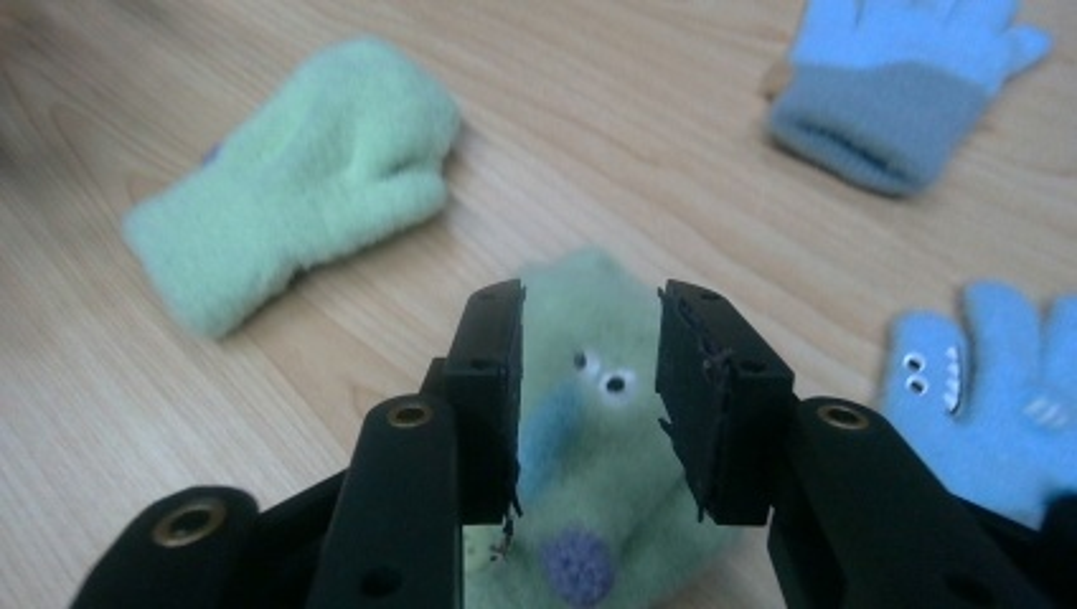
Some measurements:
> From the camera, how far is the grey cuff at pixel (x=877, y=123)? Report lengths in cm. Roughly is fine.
The grey cuff at pixel (x=877, y=123) sits about 18 centimeters away.
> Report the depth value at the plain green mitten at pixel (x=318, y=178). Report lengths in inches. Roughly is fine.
It's roughly 7 inches from the lens.
